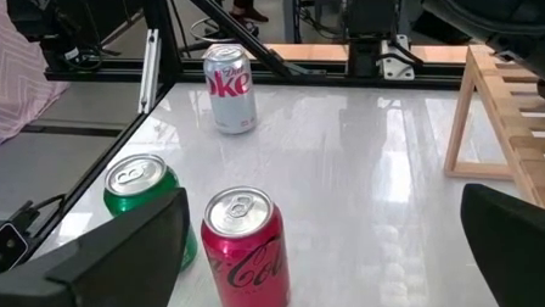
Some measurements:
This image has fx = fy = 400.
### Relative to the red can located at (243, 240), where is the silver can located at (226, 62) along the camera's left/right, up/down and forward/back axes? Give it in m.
left: 0.053, up: 0.183, forward: 0.254

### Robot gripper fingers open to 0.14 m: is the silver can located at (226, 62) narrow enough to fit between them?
yes

